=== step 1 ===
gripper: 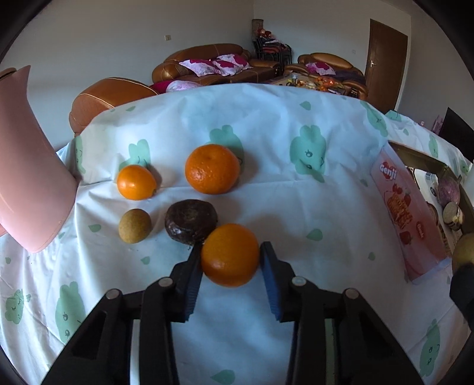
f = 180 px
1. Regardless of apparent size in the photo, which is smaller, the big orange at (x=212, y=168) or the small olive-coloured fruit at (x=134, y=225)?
the small olive-coloured fruit
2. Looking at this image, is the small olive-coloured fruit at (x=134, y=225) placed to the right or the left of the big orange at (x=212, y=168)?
left
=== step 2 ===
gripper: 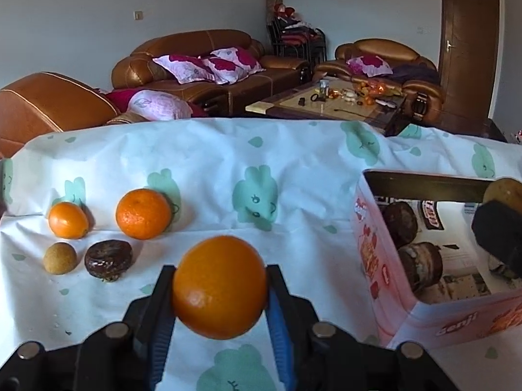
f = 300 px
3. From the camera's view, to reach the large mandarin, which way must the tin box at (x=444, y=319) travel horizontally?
left
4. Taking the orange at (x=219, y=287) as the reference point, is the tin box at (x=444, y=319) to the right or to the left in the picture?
right
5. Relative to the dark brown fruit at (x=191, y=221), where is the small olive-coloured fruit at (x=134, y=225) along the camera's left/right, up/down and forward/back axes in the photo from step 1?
left: 0.047 metres, down: 0.005 metres, forward: 0.003 metres
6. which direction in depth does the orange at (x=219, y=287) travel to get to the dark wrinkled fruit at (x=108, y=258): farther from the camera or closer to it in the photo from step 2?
farther
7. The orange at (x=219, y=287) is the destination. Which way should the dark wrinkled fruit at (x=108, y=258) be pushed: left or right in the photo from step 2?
right
